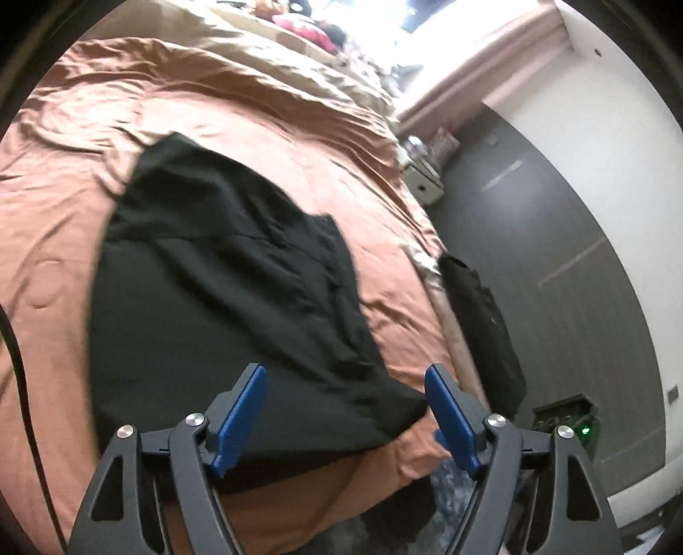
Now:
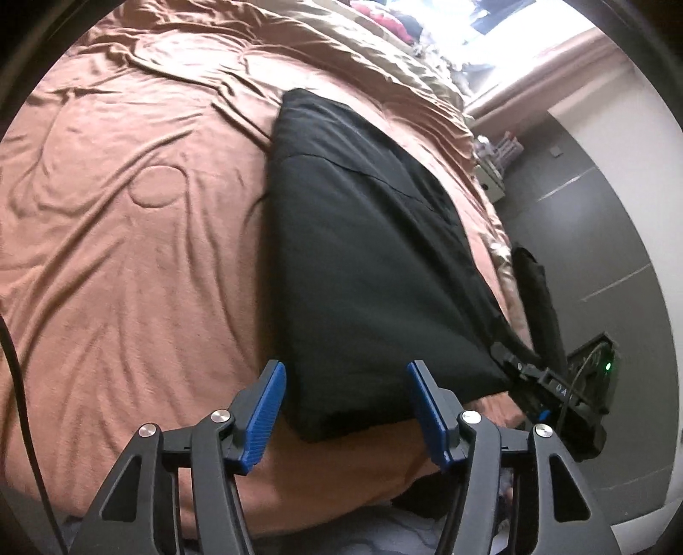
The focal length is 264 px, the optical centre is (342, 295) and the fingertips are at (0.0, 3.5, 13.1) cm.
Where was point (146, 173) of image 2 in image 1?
[35, 272]
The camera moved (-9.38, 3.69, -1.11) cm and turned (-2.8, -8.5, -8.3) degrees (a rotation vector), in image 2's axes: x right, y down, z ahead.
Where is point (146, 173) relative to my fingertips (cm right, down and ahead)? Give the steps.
Same point in image 1: (35, 272)
Lens distortion: large, but it has little effect on this depth
With the camera's turn undone = (35, 272) rotated by (2.8, 8.5, 8.3) degrees = (118, 227)
Shift in y = 227 - 173 = 54 px
Pixels from centre = 227 - 295 = -68 px
Depth = (focal length · move down - pixels from centre · move ahead) / shift = (264 · 3.69 - (-68) · (-1.11)) / 54 = (974.16 - 75.48) / 54 = 898.68 / 54 = 16.6 cm
Right of the camera ≈ -17.4 cm
Down from the camera ≈ -10.7 cm
Offset = (right, down, depth) - fingertips = (-17.4, -10.7, 16.6) - (0.0, 3.5, 13.1) = (-17.4, -14.2, 3.5) cm
Between the fingers? no
